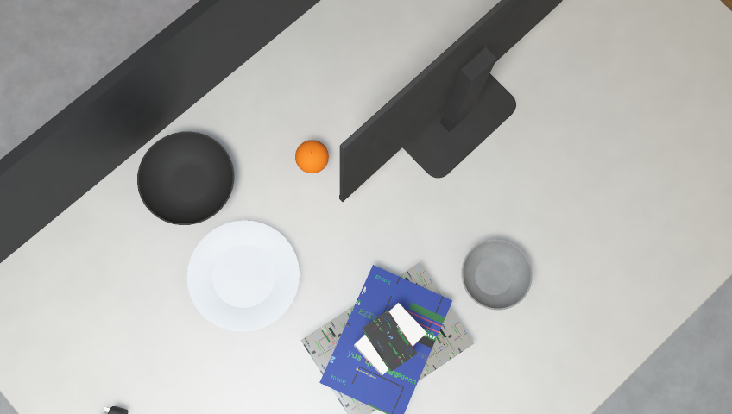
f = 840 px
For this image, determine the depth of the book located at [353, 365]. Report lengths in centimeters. 144 cm.
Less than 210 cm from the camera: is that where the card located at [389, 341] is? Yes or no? Yes.
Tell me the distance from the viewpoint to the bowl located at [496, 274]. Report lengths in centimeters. 151 cm.
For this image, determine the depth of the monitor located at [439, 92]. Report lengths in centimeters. 132 cm.
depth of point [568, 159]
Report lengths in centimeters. 156 cm.
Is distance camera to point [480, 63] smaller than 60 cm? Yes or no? No.
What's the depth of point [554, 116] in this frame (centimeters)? 158 cm.
